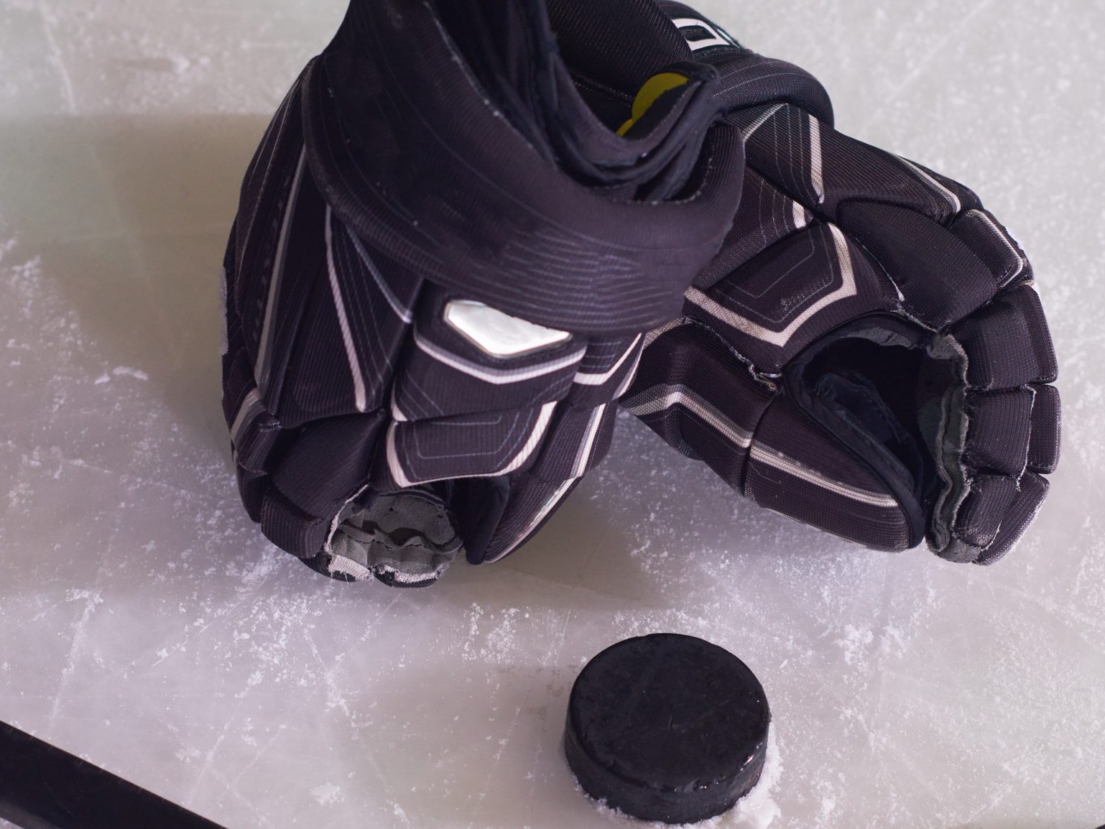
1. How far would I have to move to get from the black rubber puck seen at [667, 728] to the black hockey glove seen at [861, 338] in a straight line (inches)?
Around 7.1 inches
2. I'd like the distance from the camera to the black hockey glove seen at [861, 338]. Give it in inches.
Around 39.3 inches
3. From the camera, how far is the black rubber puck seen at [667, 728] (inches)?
Around 37.3 inches
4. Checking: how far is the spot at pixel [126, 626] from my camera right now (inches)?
Around 39.5 inches
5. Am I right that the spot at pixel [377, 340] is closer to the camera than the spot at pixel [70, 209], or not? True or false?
True
